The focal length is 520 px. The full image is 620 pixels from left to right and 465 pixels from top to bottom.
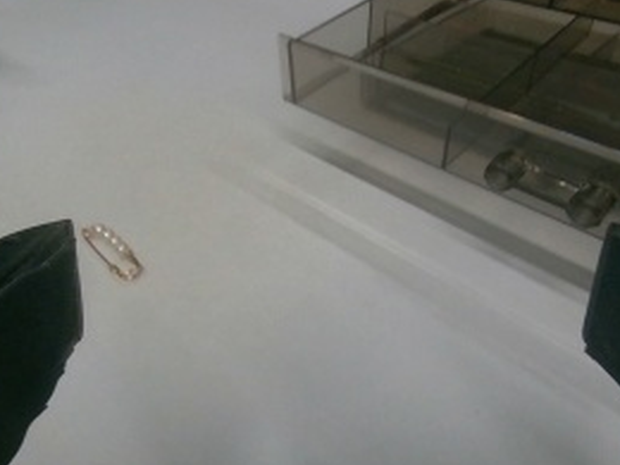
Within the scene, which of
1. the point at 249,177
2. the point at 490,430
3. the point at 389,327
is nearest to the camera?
the point at 490,430

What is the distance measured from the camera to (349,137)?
264 millimetres

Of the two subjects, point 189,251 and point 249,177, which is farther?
point 249,177

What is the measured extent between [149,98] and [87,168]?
0.070 m

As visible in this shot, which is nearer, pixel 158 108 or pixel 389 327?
pixel 389 327

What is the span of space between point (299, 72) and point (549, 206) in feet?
0.351

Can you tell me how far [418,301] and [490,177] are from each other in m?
0.049

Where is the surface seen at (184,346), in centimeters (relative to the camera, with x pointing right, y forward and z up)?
(-4.2, 17.2, -3.8)

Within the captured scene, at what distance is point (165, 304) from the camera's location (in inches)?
7.29

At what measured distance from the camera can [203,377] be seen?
0.163 metres

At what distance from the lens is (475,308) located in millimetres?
184

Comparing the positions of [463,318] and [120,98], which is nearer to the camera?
[463,318]

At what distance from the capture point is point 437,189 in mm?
232

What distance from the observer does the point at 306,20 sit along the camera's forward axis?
379 millimetres

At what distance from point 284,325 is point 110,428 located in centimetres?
6.3

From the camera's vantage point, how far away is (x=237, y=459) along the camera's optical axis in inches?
5.71

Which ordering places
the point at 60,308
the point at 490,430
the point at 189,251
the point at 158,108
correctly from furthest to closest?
1. the point at 158,108
2. the point at 189,251
3. the point at 490,430
4. the point at 60,308

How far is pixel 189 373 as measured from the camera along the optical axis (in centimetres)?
16.4

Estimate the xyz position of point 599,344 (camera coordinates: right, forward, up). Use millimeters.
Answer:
(46, 86, -18)

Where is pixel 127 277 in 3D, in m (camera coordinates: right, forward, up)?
(-0.069, 0.193, -0.017)

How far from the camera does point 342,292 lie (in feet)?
0.620

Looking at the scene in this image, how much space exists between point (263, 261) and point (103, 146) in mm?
120

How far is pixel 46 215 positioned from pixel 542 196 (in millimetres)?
195
